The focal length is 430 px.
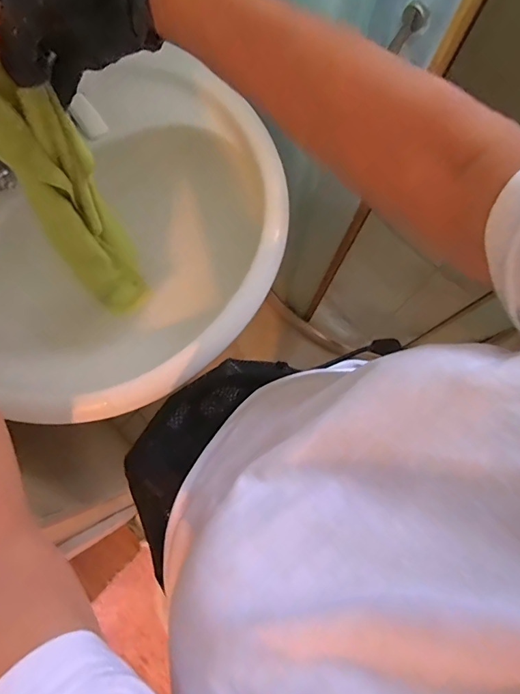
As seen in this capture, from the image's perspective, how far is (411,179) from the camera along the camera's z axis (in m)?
0.264

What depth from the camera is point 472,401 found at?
0.202m

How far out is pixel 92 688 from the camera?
152 mm

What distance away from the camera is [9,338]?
1.911ft

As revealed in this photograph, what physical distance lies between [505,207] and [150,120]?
1.887ft

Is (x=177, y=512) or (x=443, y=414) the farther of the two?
(x=177, y=512)

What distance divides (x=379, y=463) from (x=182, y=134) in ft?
1.929

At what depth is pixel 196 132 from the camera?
627 millimetres

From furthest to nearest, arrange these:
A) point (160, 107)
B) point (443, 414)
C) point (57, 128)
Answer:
point (160, 107) > point (57, 128) > point (443, 414)

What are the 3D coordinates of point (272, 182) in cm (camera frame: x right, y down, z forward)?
(1.6, -21.3, 55.9)

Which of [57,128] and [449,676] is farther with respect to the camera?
[57,128]

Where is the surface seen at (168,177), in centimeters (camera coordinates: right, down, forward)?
(-14.4, -26.4, 66.8)

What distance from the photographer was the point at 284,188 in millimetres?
560

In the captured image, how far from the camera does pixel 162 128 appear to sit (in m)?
0.634

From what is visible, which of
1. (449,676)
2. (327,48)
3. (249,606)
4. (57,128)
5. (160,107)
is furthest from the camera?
(160,107)

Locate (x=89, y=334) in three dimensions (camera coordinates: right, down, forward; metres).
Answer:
(-0.261, -0.020, 0.646)

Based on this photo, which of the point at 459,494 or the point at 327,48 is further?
the point at 327,48

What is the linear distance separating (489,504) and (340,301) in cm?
124.7

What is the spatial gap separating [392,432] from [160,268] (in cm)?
57.4

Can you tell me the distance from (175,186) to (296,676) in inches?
25.73

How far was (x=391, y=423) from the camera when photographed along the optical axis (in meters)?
0.221

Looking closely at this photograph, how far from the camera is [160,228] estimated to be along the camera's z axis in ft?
2.287

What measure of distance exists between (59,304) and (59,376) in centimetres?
10.5
